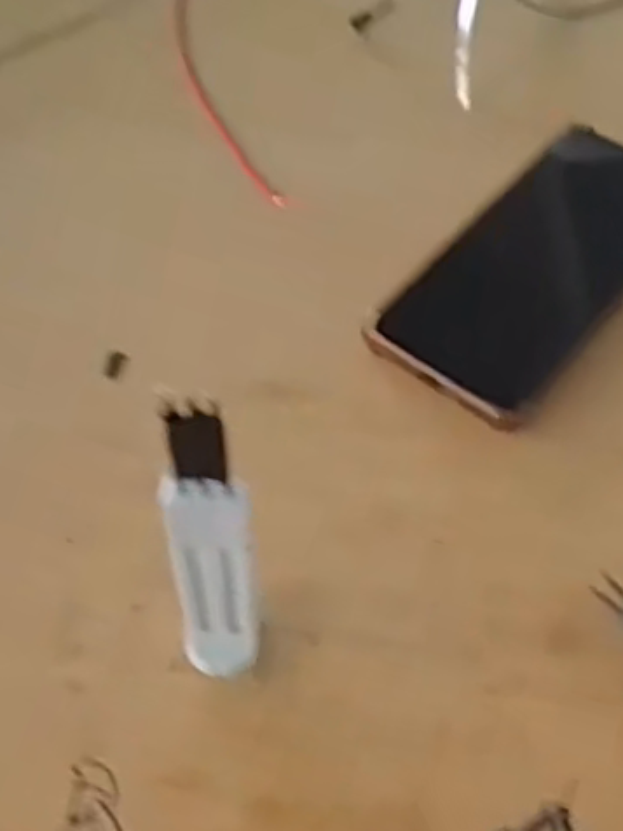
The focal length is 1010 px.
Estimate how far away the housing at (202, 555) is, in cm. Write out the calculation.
Edges: (186, 401), (233, 677)
True span: about 7.9 cm
Span in pixels = sqrt((233 - 186)^2 + (677 - 401)^2) = 280 px
Depth = focal length * true span / span in pixels = 1010 * 7.9 / 280 = 28.5 cm
